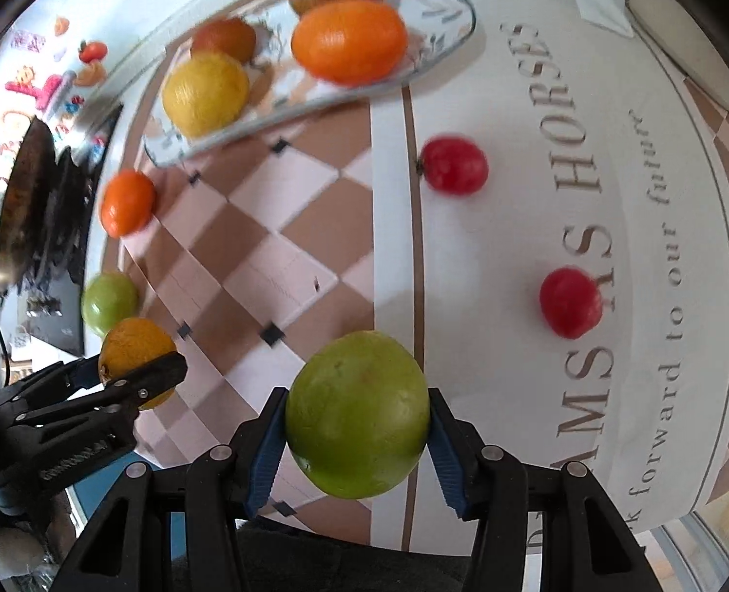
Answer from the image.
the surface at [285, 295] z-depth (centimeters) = 16.3
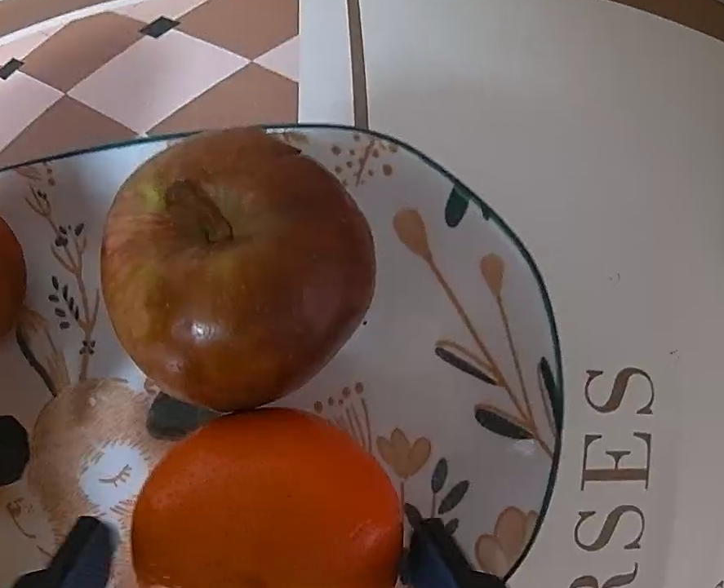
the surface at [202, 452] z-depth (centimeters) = 9.4
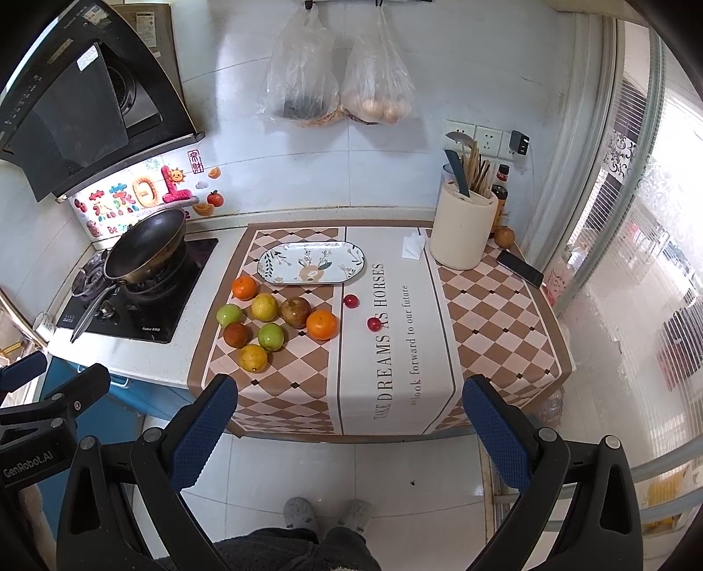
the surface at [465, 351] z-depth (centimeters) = 52.8
